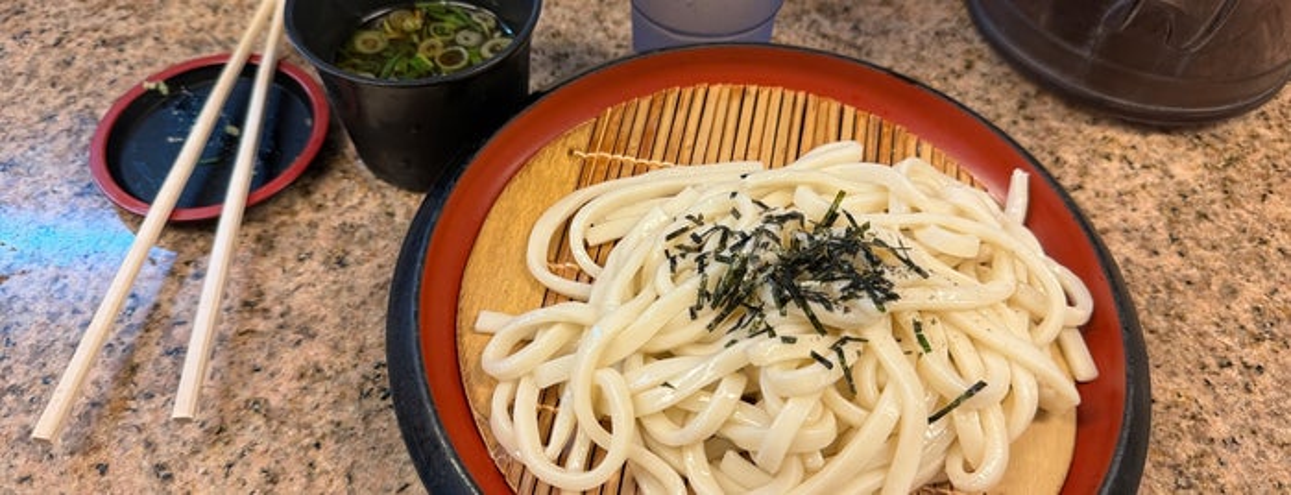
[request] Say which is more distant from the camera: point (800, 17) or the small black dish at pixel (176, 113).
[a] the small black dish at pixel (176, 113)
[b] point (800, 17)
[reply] b
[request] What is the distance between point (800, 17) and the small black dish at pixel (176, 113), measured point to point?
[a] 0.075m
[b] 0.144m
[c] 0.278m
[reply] c
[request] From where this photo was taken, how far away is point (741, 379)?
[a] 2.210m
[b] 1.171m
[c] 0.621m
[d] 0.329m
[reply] d
